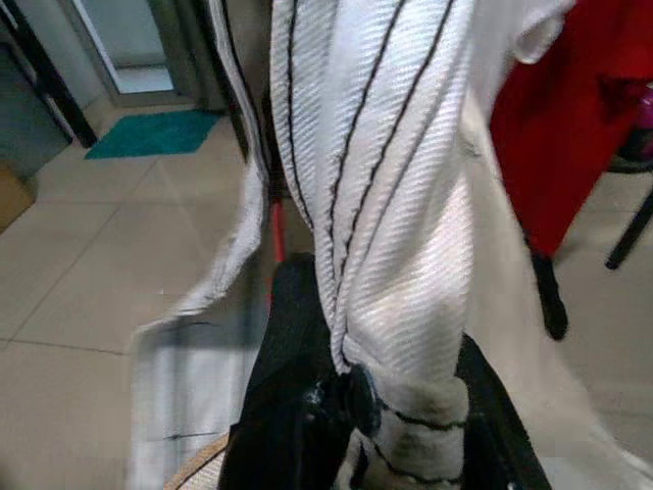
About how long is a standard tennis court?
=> A standard tennis court is about 23.8 metres long.
What is the distance between the camera and the cloth at (x=388, y=204)? (Unit: metres)
=> about 0.06 metres
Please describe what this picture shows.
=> A black gripper holds up a piece of white fabric with dark stitching in a room with a tiled floor, a teal mat and something red draped on the right.
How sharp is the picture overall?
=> Slightly blurry and grainy
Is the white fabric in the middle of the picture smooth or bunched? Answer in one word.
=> Bunched
How much deeper does point (x=536, y=30) sit in the image than point (x=312, y=43)? (Unit: metres)
=> about 0.43 metres
